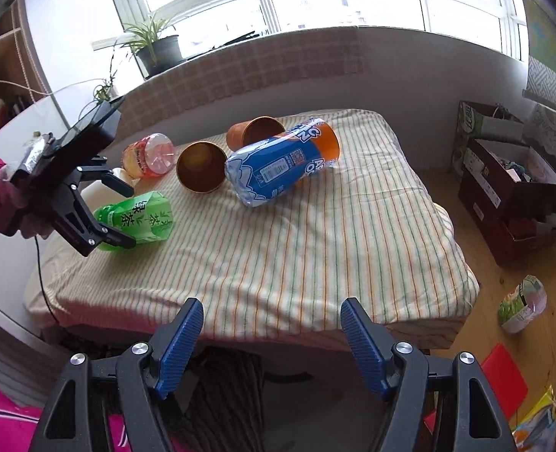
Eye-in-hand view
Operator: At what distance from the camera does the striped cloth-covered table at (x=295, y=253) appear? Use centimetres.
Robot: about 21.1 cm
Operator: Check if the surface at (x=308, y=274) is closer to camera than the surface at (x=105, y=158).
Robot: yes
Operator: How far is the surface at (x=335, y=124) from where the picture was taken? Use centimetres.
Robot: about 36.8 cm
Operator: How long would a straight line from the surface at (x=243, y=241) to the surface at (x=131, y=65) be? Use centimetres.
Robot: about 137.5 cm
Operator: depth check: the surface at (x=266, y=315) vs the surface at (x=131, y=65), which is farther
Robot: the surface at (x=131, y=65)
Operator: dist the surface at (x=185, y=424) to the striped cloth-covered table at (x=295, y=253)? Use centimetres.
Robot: about 30.3 cm
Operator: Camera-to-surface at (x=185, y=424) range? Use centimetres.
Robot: about 23.0 cm
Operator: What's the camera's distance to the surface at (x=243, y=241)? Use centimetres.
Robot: about 23.8 cm
